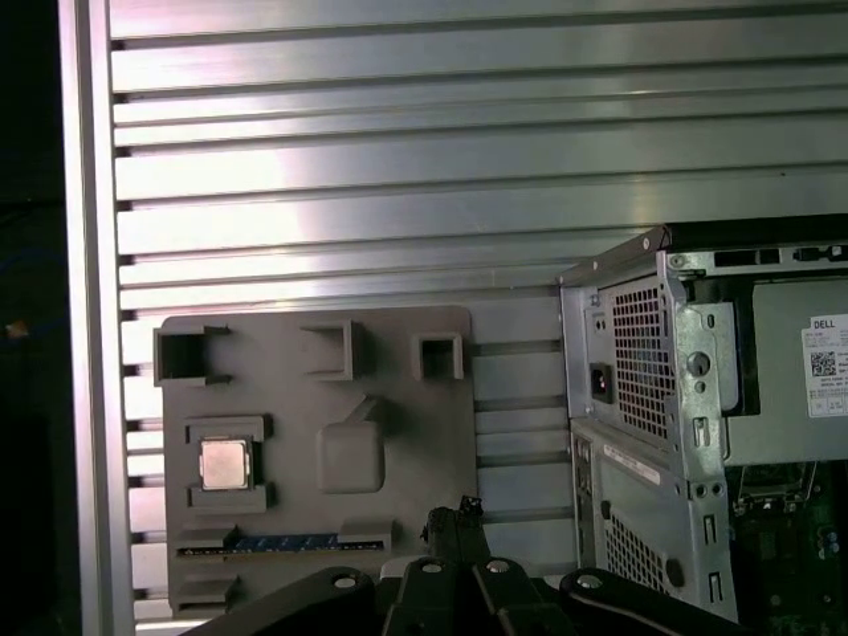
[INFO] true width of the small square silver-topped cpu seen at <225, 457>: 33 millimeters.
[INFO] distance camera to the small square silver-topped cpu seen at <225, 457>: 356 millimeters.
